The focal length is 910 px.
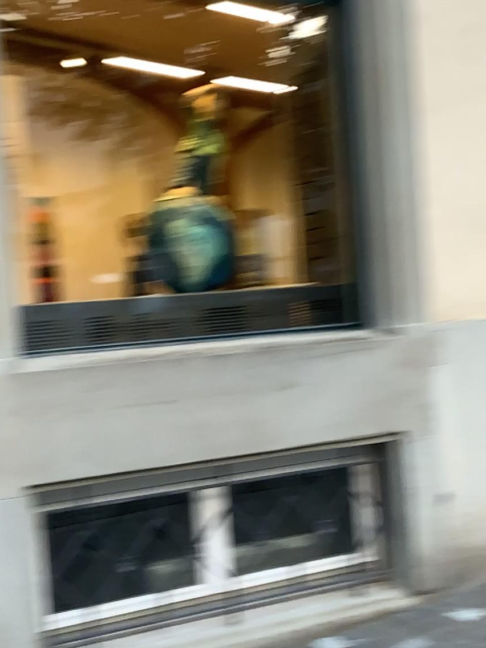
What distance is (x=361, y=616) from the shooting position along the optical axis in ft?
11.1

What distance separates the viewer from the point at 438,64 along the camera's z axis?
11.6 ft

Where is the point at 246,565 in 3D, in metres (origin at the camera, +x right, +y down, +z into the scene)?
(0.01, 0.88, 3.35)

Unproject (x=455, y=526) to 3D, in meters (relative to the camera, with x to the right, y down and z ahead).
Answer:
(0.81, 0.77, 3.54)

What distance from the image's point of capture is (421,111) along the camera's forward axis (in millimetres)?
3491

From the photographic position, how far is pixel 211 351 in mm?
3151

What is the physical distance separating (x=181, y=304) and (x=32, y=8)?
3.84ft

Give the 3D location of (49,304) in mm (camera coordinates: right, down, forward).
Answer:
(-641, -65, 2992)

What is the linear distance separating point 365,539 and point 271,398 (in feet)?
2.40

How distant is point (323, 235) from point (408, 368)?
2.36 ft

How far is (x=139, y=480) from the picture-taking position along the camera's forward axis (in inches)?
119

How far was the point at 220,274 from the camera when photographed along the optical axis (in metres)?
3.62

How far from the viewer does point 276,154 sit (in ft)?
12.3

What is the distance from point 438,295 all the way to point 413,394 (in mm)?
389

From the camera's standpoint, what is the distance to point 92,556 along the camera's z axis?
300cm

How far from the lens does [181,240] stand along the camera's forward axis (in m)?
3.48
